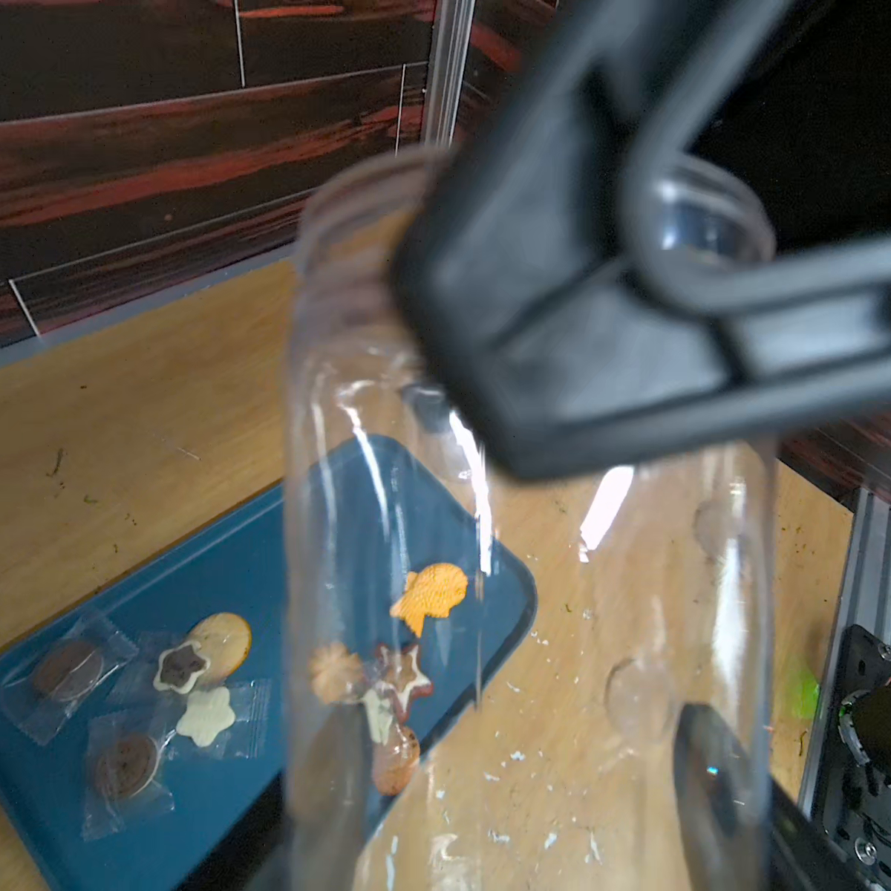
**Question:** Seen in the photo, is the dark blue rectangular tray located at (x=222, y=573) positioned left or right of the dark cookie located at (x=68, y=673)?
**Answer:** right

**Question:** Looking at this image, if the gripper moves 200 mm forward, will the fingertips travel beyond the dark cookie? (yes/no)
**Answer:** yes

